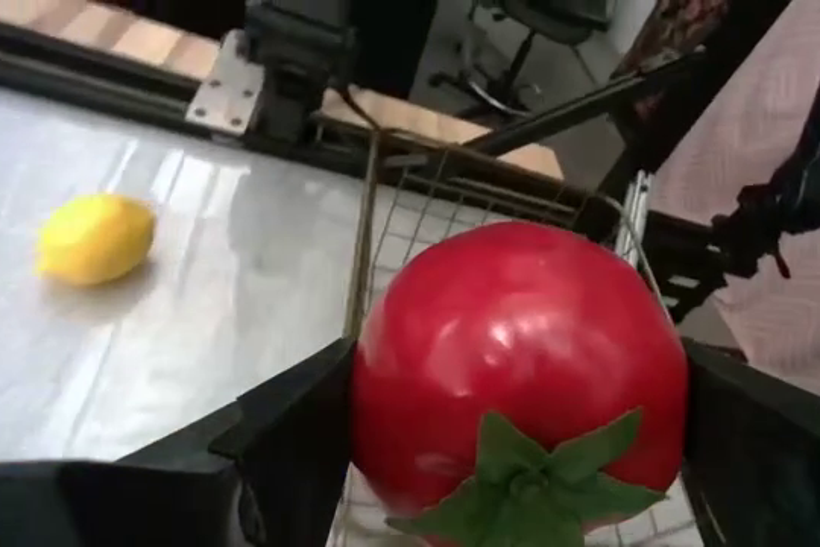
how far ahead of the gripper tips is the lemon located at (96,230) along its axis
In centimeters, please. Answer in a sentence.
The along-axis distance from the fingertips to the lemon located at (96,230) works out to 19.6 cm.
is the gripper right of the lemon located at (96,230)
yes
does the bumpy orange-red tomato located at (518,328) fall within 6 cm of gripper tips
yes
